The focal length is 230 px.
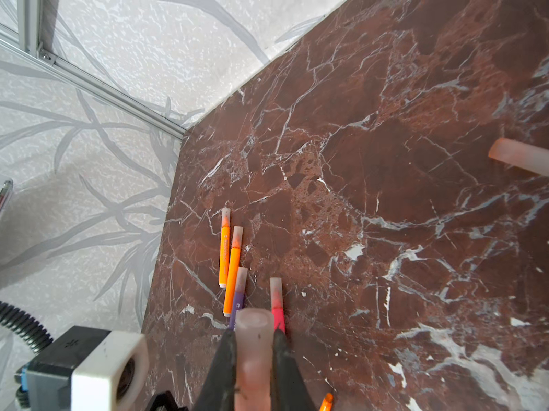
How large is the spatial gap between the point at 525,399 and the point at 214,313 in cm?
34.5

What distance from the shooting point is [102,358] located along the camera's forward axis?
10.5 cm

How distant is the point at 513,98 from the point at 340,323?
237 millimetres

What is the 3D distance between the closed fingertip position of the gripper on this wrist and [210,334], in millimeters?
333

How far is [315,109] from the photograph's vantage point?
1.178 ft

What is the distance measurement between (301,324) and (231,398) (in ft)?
0.768

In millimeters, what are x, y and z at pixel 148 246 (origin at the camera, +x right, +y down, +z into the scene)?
(-378, 114, 651)

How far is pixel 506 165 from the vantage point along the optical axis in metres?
0.203

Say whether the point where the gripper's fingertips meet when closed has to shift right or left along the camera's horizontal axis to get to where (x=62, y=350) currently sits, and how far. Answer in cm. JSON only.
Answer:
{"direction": "left", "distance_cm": 9.8}

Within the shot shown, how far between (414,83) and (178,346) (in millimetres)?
531

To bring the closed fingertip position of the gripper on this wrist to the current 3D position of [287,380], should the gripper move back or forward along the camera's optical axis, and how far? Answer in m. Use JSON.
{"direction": "back", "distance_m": 0.027}

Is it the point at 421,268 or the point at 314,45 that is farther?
the point at 314,45

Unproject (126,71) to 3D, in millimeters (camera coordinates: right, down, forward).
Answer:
(-382, -325, 561)

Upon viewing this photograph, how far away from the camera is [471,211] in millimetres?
208

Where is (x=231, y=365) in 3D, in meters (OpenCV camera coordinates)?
(-0.013, 0.046, 0.070)

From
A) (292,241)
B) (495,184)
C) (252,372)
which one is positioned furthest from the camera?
(292,241)

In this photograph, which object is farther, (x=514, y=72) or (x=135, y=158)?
(x=135, y=158)

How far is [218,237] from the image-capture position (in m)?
0.439

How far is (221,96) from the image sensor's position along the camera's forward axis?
0.605m

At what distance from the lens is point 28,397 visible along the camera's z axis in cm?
11.1

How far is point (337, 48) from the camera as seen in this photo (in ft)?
1.195

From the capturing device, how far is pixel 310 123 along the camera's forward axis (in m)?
0.359

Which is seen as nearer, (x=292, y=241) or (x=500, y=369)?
(x=500, y=369)

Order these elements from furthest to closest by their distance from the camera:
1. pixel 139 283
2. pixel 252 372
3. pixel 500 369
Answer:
pixel 139 283, pixel 500 369, pixel 252 372

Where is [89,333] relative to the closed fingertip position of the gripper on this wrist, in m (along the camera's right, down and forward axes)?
(-0.093, 0.017, 0.026)

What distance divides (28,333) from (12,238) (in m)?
0.527

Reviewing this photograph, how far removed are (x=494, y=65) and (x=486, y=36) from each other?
0.106ft
